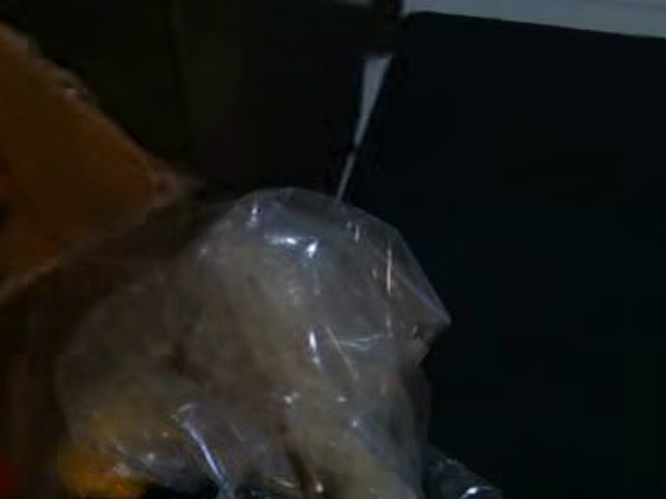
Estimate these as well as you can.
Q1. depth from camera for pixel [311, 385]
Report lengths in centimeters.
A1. 8.7 cm

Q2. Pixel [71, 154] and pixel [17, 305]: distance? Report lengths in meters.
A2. 0.143 m

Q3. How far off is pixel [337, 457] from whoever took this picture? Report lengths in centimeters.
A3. 8.0 cm

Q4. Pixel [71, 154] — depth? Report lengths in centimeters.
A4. 38.8 cm

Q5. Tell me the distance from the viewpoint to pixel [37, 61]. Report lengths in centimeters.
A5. 37.4 cm

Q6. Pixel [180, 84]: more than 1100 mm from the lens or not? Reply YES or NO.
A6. NO

